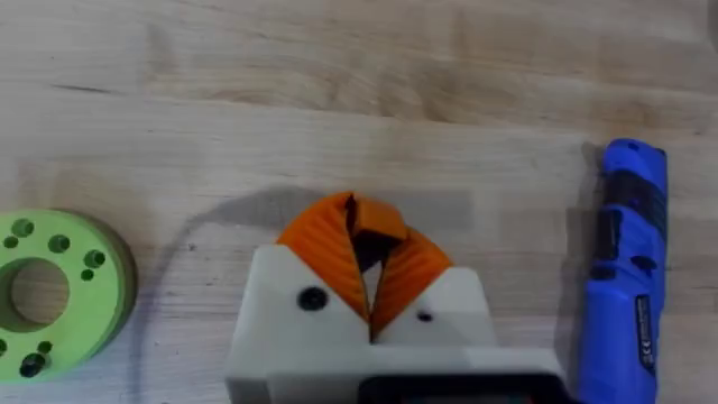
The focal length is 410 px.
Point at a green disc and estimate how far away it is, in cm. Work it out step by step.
Position in the image: (53, 236)
Endpoints: (67, 212), (67, 370)
Apparent size = 370 - 212 = 158 px
Real size ≈ 8.1 cm
Depth = focal length × real size / apparent size = 410 × 8.1 / 158 = 21.0 cm
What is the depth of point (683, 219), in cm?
33.1
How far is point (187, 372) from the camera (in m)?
0.24
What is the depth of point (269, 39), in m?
0.27
